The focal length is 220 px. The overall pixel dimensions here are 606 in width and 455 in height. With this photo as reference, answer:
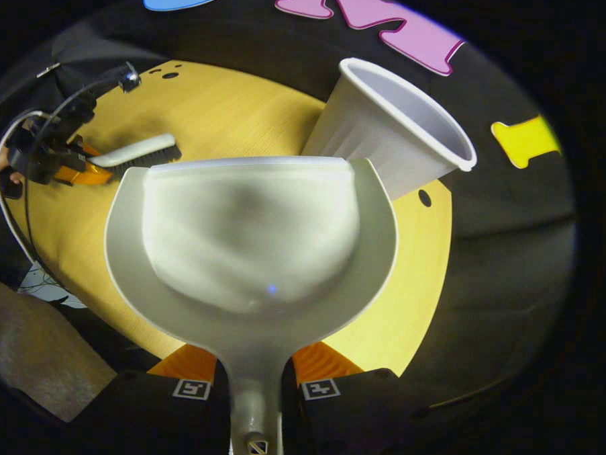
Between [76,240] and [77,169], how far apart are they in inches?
6.48

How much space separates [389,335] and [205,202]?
42.4 centimetres

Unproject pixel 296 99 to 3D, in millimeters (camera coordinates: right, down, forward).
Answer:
(6, -392, 490)

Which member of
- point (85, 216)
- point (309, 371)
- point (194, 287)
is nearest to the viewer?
point (309, 371)

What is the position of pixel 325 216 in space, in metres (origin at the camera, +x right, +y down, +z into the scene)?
(0.018, -0.010, 0.174)

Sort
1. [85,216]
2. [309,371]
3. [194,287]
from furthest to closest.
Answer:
1. [85,216]
2. [194,287]
3. [309,371]

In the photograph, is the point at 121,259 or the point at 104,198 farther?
the point at 104,198

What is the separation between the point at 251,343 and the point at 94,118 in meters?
0.684

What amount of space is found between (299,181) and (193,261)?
0.113 m

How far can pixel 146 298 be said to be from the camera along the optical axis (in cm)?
10.4

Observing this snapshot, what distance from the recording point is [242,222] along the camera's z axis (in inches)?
6.37

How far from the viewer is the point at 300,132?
44.1 centimetres

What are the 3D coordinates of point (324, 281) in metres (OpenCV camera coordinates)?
(0.017, 0.045, 0.157)

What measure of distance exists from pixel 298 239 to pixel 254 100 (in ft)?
1.540

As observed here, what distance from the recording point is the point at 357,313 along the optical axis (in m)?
0.114

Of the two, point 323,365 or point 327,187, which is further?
point 327,187

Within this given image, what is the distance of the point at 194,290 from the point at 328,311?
9.8cm

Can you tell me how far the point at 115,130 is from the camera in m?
0.295

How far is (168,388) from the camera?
4.8 centimetres

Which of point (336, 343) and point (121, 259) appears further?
point (336, 343)

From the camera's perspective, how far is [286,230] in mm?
167

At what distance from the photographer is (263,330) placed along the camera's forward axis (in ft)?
0.402

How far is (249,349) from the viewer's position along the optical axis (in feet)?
0.328
